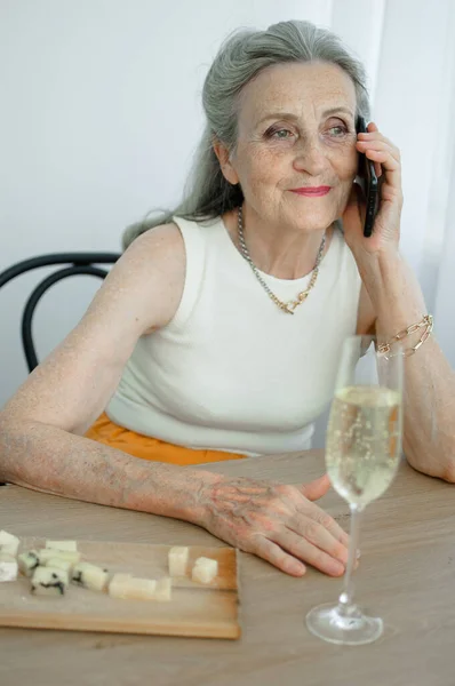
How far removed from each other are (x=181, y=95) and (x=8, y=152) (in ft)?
1.74

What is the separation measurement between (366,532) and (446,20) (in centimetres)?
155

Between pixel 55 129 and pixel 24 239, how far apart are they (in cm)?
33

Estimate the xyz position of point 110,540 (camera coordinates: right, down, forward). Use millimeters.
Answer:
(-142, 239, 1169)

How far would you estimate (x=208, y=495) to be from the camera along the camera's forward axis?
4.09 ft

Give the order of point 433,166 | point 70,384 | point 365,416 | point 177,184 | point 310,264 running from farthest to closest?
point 177,184, point 433,166, point 310,264, point 70,384, point 365,416

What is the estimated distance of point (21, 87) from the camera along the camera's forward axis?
8.87 ft

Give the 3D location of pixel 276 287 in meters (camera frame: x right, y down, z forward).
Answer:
(0.10, -0.11, 1.90)

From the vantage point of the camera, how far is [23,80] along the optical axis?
2697 mm

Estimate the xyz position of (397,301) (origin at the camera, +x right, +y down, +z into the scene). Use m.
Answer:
(0.31, -0.08, 1.75)

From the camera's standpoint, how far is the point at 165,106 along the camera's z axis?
282 centimetres

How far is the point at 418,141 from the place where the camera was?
2439 mm

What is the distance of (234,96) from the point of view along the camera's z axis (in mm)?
1835

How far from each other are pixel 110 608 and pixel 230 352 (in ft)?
3.09

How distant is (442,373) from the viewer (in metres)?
1.65

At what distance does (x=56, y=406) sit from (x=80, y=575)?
52cm

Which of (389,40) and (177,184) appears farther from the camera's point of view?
(177,184)

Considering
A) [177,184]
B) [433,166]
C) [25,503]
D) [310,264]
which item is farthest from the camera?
[177,184]

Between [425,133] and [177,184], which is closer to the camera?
[425,133]

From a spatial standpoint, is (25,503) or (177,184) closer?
(25,503)

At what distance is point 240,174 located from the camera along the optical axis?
1.86m

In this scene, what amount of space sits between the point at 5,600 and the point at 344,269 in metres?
1.16

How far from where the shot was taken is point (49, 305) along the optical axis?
2.92 metres
